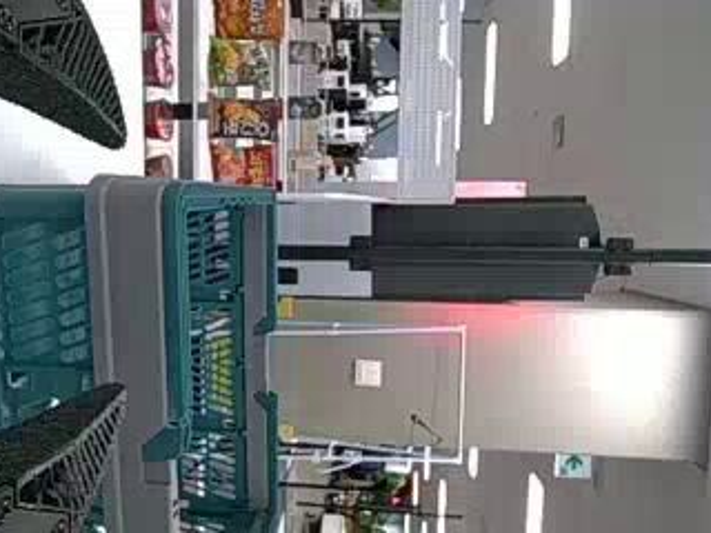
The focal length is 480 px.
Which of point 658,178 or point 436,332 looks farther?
point 658,178

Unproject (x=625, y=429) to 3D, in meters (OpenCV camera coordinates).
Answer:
(1.238, 0.755, 2.316)

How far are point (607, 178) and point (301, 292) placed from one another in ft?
7.47

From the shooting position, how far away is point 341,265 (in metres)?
2.32

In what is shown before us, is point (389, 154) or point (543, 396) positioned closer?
point (543, 396)

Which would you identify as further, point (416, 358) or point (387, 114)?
point (387, 114)

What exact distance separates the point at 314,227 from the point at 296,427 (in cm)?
100.1

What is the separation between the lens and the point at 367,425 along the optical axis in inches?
93.23

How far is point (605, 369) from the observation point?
230.4cm

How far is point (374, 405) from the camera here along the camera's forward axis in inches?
92.83

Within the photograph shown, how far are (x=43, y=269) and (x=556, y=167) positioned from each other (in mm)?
4345

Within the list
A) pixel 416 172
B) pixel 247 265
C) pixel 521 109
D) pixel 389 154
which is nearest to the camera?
pixel 247 265

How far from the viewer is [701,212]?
2.44m

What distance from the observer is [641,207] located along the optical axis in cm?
293.1

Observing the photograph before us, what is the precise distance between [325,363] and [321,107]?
132.3cm

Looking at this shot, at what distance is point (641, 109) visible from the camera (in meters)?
3.02

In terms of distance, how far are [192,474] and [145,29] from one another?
1.44 metres

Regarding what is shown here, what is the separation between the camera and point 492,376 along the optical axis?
2.33 m

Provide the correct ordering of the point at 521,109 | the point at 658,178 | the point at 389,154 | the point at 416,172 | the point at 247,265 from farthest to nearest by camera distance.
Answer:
the point at 389,154 → the point at 521,109 → the point at 658,178 → the point at 416,172 → the point at 247,265

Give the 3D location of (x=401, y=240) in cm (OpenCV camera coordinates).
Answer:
(13.9, -8.0, 153.7)

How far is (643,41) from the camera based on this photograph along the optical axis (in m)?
3.06

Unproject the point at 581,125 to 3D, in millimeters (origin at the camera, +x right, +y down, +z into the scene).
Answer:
(1686, -1064, 3752)

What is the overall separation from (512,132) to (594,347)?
337.0 centimetres
